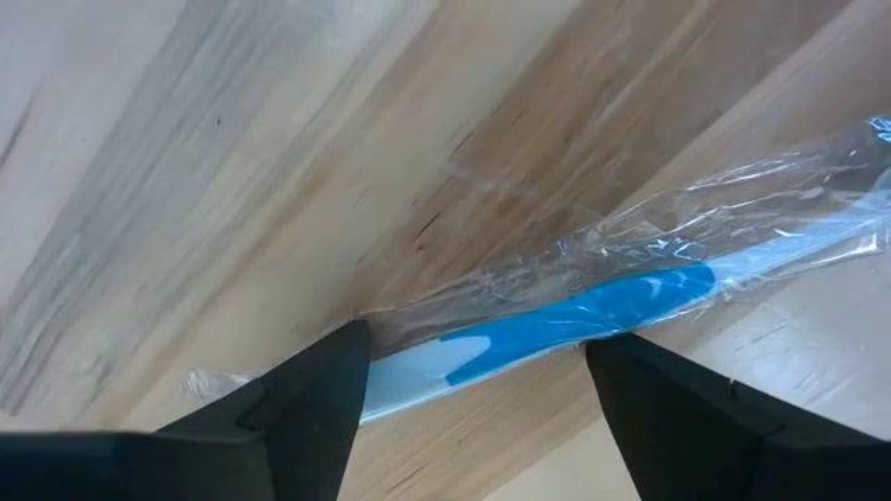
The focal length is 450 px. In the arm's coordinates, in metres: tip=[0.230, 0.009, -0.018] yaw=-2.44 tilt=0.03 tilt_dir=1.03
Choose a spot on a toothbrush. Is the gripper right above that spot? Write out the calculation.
Toothbrush: at (623, 305)
Spot straight below the gripper: (489, 333)
Gap right in the picture ≈ 0.027 m
Gap up in the picture ≈ 0.012 m
Picture right, in the arm's axes = (cos(yaw), sin(yaw)) = (cos(-2.44), sin(-2.44)) = (-0.764, -0.645)
Picture up, in the arm's axes = (-sin(yaw), cos(yaw)) = (0.645, -0.764)
Move = gap right × picture right + gap up × picture up = 0.027 × (-0.764, -0.645) + 0.012 × (0.645, -0.764) = (-0.013, -0.027) m
New position = tip + move = (0.230, 0.009) + (-0.013, -0.027) = (0.217, -0.018) m
Length of the move = √((-0.013)² + (-0.027)²) = 0.030 m
Lined up (within 0.02 m)? 0.030 ≥ 0.02, so no
